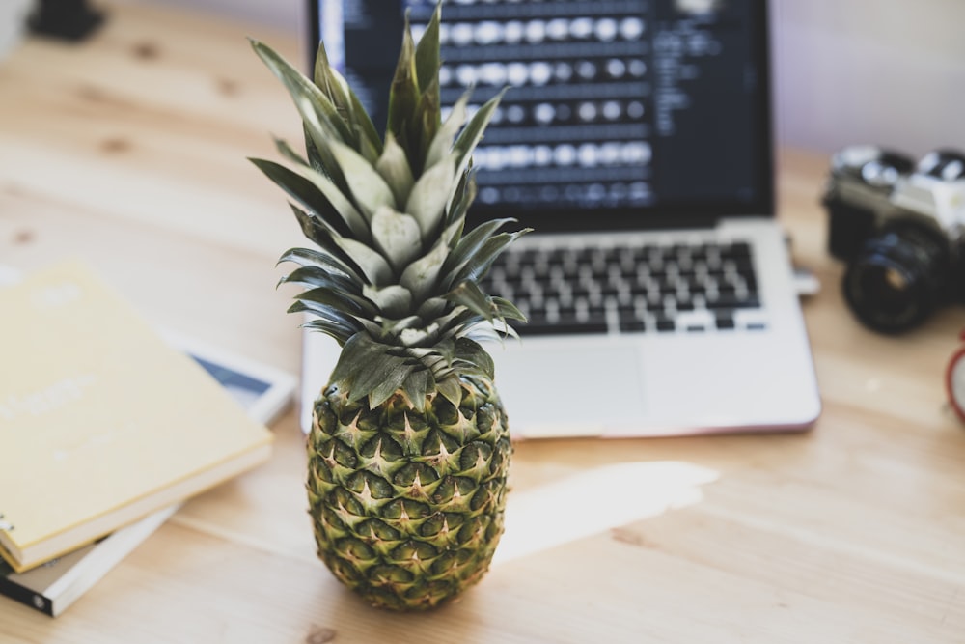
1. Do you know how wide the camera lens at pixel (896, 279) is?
roughly 68 mm
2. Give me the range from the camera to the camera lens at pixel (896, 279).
Looks like 1103 mm.
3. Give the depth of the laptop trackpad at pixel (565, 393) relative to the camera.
Estimated at 1060 mm.
